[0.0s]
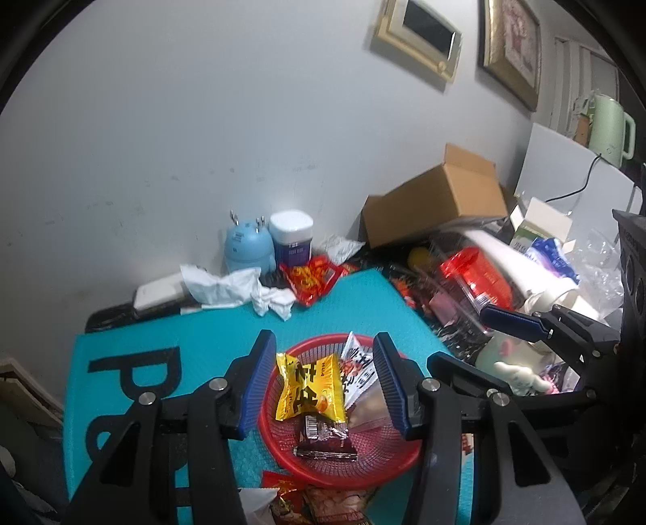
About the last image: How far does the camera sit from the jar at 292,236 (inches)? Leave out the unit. 15.8
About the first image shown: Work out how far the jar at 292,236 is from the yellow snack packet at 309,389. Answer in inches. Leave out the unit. 10.0
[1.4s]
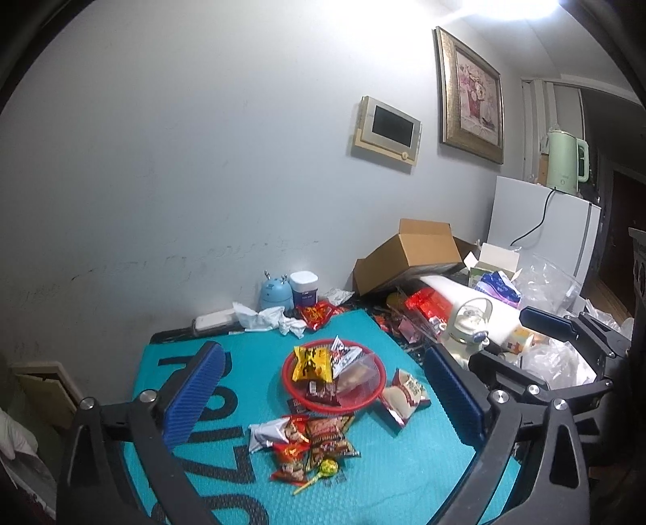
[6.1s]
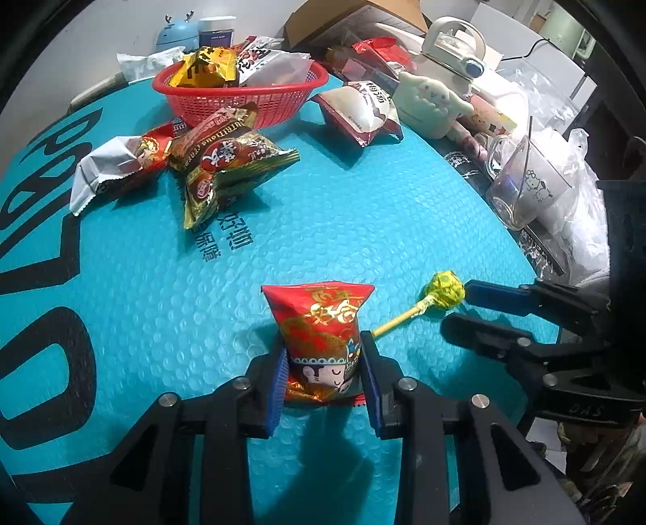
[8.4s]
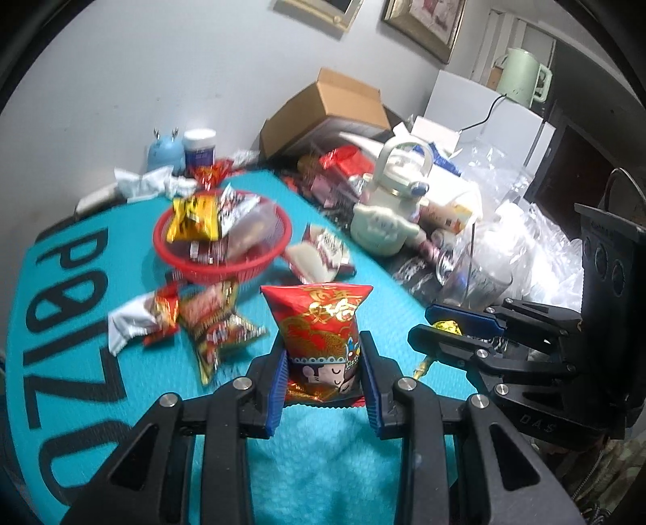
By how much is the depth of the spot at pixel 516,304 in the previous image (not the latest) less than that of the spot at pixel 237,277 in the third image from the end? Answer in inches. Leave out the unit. 19.1
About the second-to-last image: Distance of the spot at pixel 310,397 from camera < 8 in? Yes.
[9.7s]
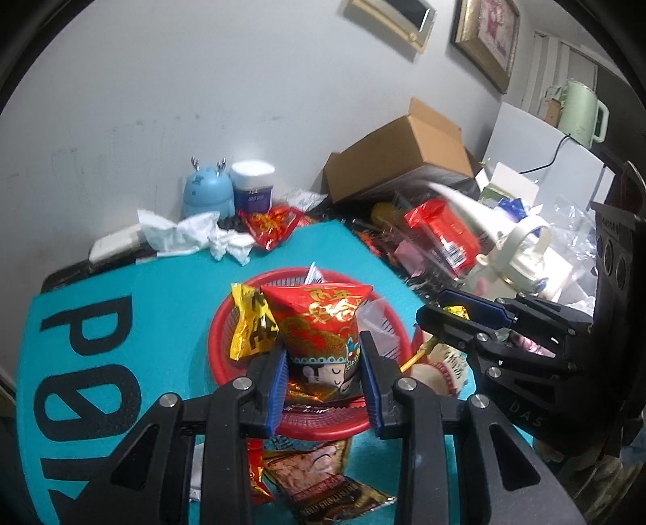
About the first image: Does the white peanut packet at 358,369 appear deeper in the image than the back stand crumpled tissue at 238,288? No.
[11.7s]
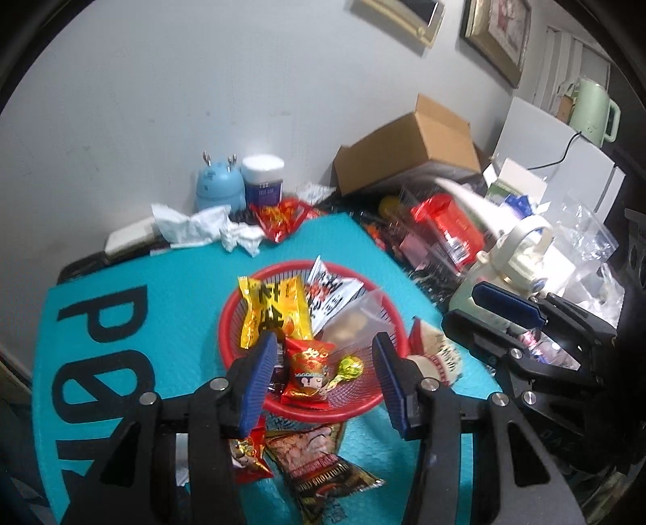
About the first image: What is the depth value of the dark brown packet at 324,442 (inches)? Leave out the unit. 8.3
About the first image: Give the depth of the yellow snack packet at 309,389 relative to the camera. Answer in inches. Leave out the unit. 8.5
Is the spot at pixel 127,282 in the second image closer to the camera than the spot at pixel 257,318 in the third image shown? No.
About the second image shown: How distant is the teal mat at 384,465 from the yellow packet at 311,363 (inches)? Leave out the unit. 8.4
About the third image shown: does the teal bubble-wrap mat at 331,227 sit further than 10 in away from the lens No.
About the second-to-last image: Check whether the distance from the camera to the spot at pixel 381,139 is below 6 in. No.
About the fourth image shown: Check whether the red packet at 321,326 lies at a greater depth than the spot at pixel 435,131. No.
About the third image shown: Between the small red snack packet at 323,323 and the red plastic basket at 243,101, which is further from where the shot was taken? red plastic basket
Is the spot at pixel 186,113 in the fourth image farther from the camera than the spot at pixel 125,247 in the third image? Yes.
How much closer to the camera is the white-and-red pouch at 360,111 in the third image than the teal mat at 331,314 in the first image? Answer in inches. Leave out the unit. 7.6
